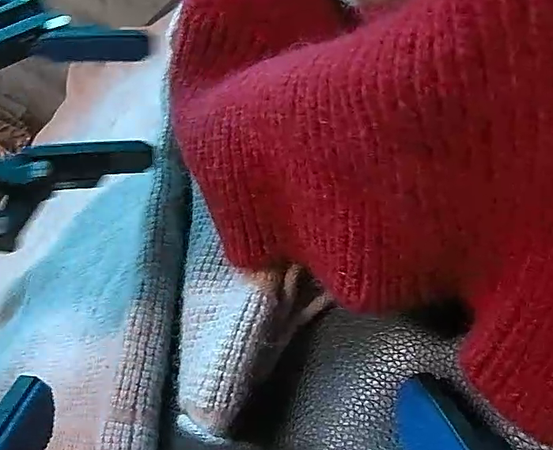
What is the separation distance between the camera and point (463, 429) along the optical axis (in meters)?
0.08

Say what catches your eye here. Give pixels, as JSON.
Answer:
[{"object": "pale pink knit garment", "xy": [65, 322]}]

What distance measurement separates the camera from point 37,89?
0.89m

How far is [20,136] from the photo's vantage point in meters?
0.87

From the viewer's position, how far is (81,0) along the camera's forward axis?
0.73 m

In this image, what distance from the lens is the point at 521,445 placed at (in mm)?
81

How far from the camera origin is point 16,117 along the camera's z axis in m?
0.88
